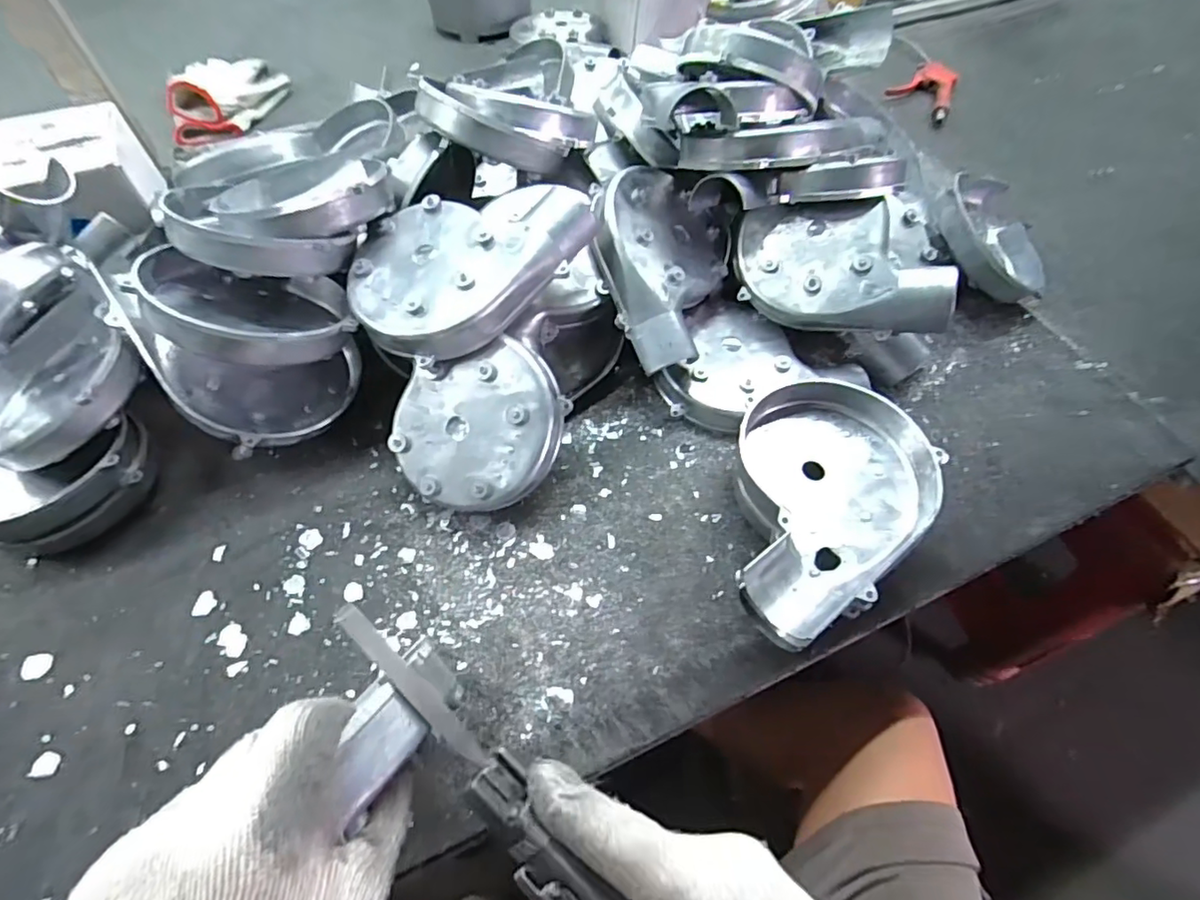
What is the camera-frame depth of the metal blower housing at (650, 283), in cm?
54.7
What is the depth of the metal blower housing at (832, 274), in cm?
55.2
